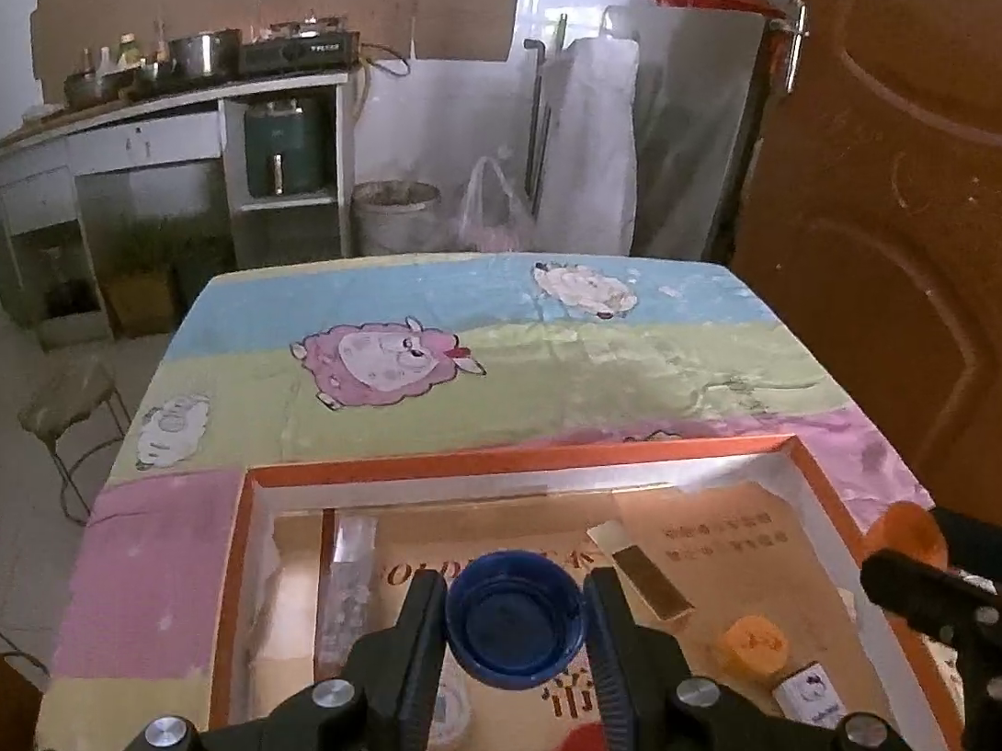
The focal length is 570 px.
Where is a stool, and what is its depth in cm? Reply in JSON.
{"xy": [69, 395], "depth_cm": 89.4}
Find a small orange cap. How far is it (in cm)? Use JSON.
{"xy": [751, 643], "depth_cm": 21.7}
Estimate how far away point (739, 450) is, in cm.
29.9
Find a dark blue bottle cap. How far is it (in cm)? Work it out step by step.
Position in the image: (512, 618)
Edge pixels: (511, 549), (519, 691)
Apparent size = sqrt((519 - 511)^2 + (691 - 549)^2) = 142 px
Real size ≈ 3.0 cm
Distance from the camera = focal length * real size / apparent size = 570 * 3.0 / 142 = 12.0 cm
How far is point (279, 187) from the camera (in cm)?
140.2
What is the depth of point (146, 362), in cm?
140.9
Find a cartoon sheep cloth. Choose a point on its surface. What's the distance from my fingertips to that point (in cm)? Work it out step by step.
Where the fingertips would meet: at (516, 585), depth ≈ 13.1 cm
Cartoon sheep cloth: at (386, 358), depth ≈ 38.3 cm
Forward = object depth - fingertip depth = 38.3 - 13.1 = 25.2 cm
Right of the fingertips ≈ -9.1 cm
Down from the fingertips ≈ -9.0 cm
Distance = sqrt(forward^2 + right^2 + down^2) = sqrt(25.2^2 + (-9.1)^2 + (-9.0)^2) = 28.3 cm
